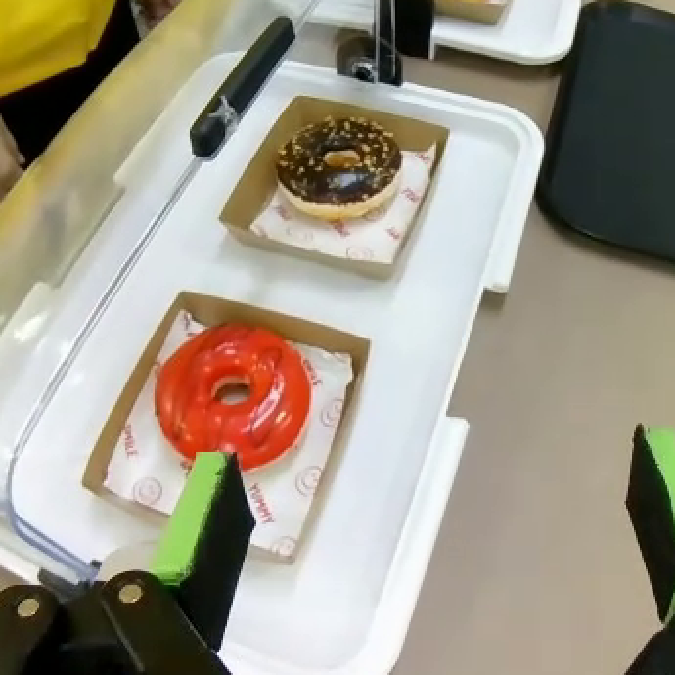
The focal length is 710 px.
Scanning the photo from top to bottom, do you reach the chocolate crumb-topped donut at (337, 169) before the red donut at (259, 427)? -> yes
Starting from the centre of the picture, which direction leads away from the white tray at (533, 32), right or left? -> left
